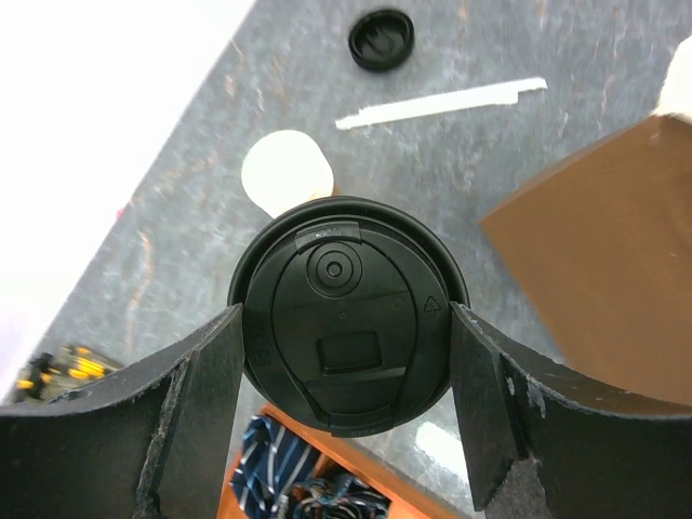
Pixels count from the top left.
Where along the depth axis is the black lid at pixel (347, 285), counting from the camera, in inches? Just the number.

5.7

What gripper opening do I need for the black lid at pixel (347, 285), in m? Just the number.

0.078

